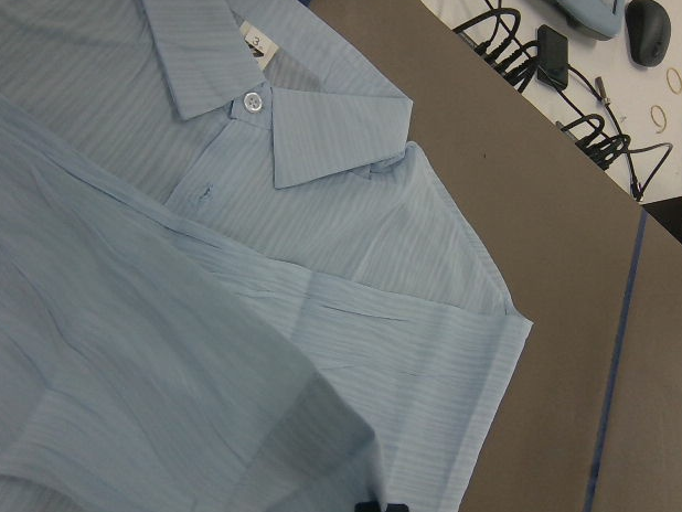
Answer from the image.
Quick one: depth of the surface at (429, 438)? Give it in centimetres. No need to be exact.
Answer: 34 centimetres from the camera.
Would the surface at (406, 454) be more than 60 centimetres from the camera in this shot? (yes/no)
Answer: no
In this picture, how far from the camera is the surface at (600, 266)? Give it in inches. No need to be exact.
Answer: Roughly 19 inches from the viewpoint.
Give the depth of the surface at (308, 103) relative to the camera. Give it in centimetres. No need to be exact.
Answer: 33 centimetres or so.
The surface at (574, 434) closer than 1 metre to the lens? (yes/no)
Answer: yes
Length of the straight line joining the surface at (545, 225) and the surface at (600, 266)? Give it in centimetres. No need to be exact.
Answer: Roughly 8 centimetres in a straight line.
